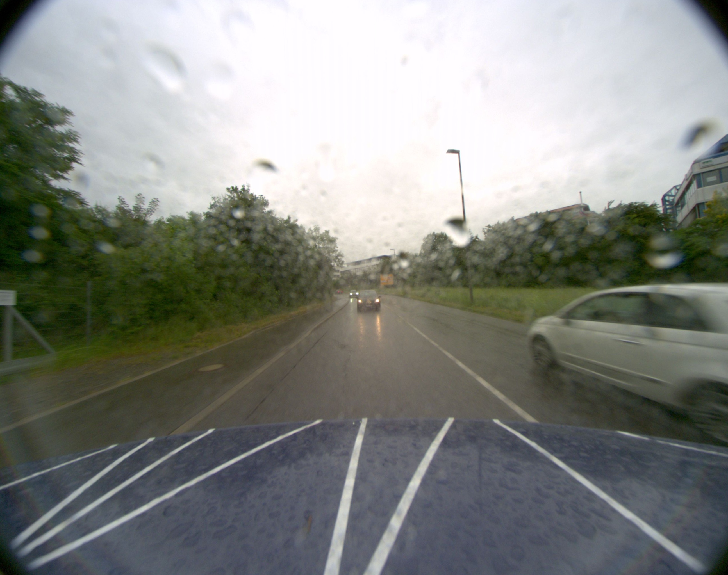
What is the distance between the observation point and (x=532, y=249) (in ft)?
103

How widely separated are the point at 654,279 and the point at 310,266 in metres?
32.7

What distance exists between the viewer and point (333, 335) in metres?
9.35

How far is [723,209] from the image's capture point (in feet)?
69.2

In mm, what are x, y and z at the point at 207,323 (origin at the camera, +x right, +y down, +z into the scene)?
(-5544, 1157, 8959)

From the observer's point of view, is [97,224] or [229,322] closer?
[229,322]

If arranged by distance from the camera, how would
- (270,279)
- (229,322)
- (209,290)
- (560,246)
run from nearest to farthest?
(209,290)
(229,322)
(270,279)
(560,246)

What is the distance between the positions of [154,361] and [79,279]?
922 centimetres

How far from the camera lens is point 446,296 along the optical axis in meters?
21.9

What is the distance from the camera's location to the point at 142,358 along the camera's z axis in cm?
668

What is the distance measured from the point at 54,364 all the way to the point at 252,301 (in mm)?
7137

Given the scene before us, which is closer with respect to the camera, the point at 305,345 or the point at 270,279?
the point at 305,345

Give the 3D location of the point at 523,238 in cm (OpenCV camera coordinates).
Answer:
(2011, -656, 3263)

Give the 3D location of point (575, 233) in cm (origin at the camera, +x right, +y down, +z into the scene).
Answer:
(2399, -653, 2924)

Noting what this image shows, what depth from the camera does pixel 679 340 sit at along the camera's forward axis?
2660 mm

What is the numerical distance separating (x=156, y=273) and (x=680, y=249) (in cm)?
3323

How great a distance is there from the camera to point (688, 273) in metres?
23.0

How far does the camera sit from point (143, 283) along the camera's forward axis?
7991 mm

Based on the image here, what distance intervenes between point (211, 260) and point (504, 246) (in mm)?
39479

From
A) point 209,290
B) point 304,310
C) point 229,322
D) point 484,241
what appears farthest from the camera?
point 484,241

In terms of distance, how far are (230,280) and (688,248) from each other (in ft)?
104

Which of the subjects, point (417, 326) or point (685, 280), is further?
point (685, 280)

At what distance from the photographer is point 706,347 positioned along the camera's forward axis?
8.68 ft
